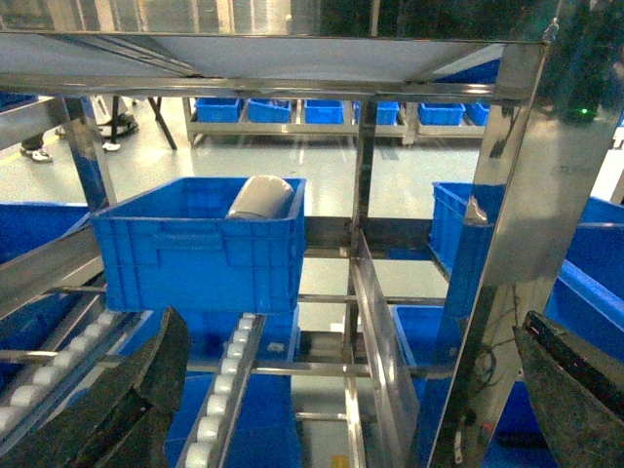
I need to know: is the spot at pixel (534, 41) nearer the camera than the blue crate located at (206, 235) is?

yes

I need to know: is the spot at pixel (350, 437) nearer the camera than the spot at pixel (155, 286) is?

no

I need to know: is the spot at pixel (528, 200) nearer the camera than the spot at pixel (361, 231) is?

yes

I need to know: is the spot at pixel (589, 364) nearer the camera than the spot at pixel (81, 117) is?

yes

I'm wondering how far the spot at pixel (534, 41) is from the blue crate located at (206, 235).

51.2 cm

